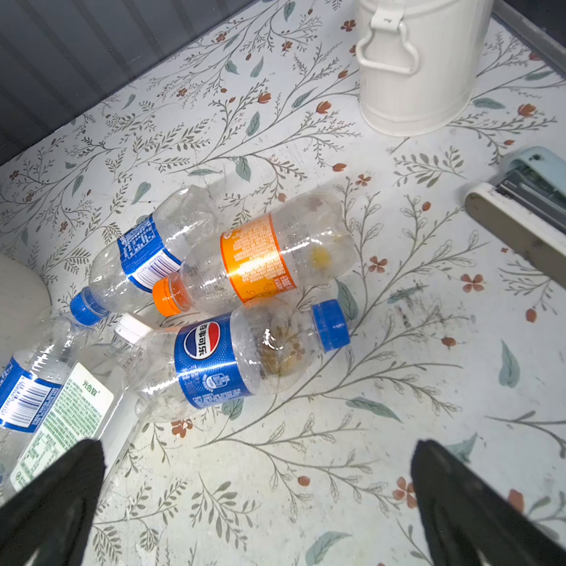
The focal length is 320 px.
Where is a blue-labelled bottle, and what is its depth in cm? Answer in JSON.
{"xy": [144, 256], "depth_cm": 26.0}
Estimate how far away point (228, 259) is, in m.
0.222
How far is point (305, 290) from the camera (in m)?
0.258
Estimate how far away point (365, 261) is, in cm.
24.9
